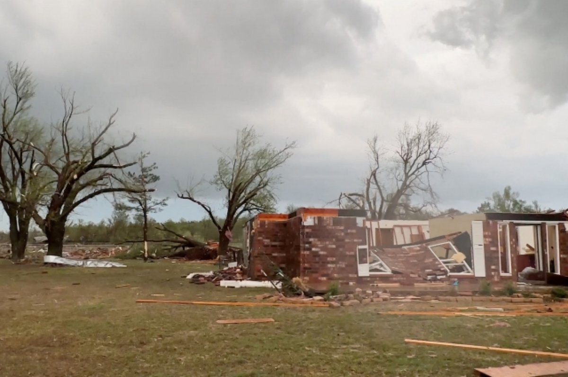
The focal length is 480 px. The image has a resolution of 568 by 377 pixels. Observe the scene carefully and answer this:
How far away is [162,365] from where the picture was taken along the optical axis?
5.40 meters

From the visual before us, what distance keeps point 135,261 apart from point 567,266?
2387cm

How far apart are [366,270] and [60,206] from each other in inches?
681

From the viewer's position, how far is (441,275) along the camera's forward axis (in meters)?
14.4

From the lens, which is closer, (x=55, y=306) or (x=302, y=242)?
(x=55, y=306)

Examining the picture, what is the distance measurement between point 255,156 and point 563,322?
85.5 feet

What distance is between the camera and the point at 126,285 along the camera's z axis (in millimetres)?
14734

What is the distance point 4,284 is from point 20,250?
41.1ft

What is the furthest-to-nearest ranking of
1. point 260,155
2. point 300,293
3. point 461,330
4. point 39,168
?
point 260,155, point 39,168, point 300,293, point 461,330

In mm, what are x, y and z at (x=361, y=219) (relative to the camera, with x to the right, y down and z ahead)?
(2265, 914, 13984)

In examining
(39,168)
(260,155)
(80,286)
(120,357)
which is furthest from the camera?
(260,155)

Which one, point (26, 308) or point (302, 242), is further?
point (302, 242)

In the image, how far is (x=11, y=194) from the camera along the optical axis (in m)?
24.2

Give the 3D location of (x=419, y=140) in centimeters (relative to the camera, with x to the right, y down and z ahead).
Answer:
(921, -326, 3256)

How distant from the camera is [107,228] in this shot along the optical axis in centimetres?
5200

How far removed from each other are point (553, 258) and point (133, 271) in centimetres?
1687

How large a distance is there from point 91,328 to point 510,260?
1214 centimetres

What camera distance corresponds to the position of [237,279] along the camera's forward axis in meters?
15.9

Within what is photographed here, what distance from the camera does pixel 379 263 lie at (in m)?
14.2

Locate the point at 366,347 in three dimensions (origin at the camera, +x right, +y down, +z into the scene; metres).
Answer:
(1.08, 2.08, 6.23)

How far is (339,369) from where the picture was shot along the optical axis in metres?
5.23

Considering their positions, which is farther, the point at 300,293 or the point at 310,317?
the point at 300,293

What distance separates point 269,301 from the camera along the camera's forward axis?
11.0 m
